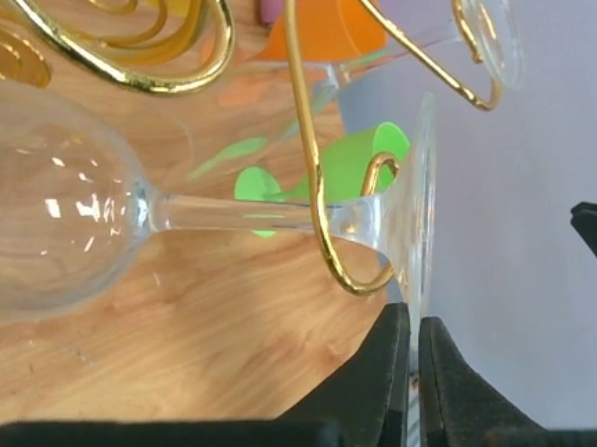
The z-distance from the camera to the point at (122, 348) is 19.2 inches.
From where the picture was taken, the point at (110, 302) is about 19.2 inches away.
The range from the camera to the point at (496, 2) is 10.3 inches.
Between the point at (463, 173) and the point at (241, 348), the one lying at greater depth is the point at (463, 173).
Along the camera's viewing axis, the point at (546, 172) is 28.5 inches out.
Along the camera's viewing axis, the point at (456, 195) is 31.6 inches out.
